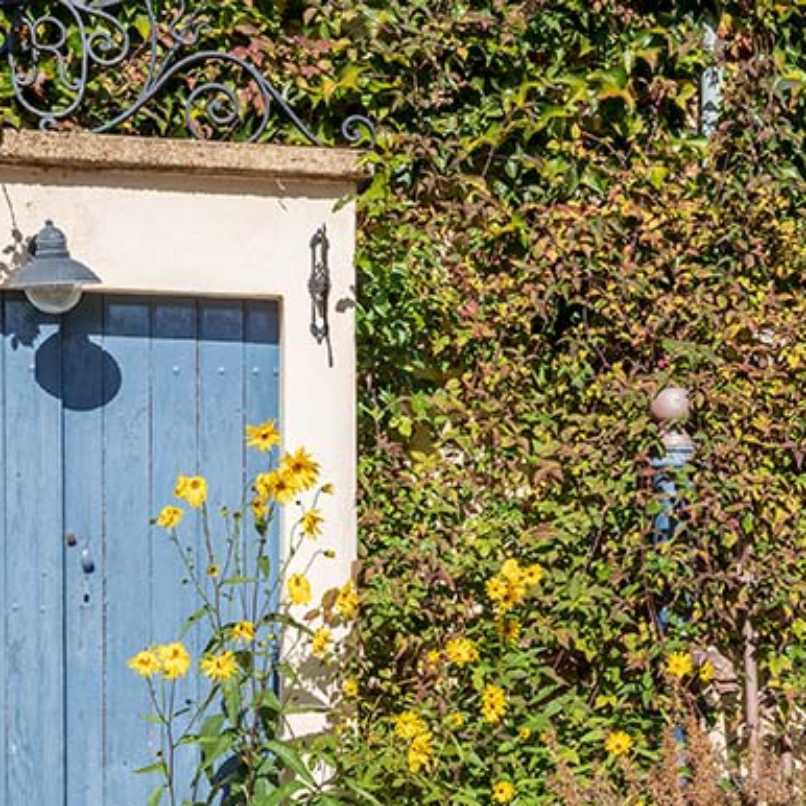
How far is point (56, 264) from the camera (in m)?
5.316
